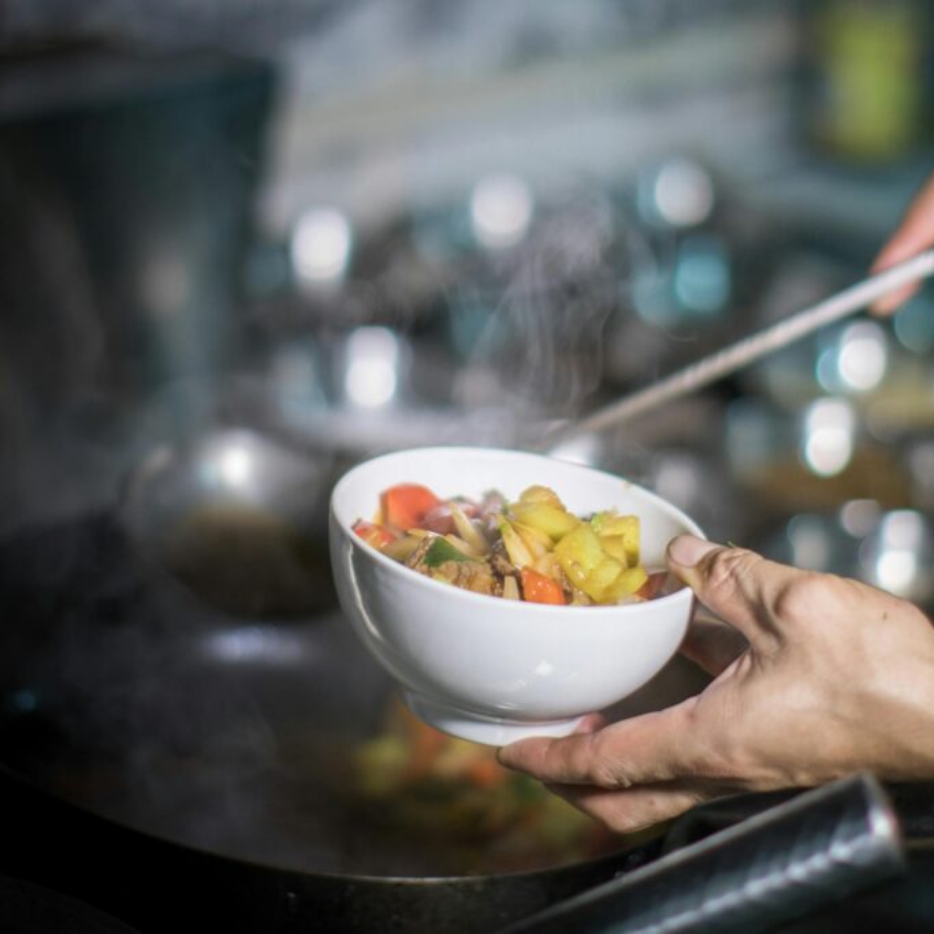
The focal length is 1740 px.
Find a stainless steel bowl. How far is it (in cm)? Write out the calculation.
Position in the image: (237, 521)
Edges: (138, 468), (330, 575)
Apparent span = sqrt((330 - 138)^2 + (575 - 468)^2) = 220 px
True span: about 10.8 cm
Depth = focal length * true span / apparent span = 1740 * 10.8 / 220 = 85.4 cm
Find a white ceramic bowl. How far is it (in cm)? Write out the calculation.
Position in the image: (492, 633)
Edges: (331, 543), (666, 658)
Apparent span = sqrt((666 - 331)^2 + (658 - 543)^2) = 354 px
True span: about 12.3 cm
Depth = focal length * true span / apparent span = 1740 * 12.3 / 354 = 60.5 cm
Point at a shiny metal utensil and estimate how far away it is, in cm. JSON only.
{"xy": [826, 313], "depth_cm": 74.9}
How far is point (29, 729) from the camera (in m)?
0.74
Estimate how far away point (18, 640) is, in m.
0.78
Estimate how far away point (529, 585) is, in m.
0.60
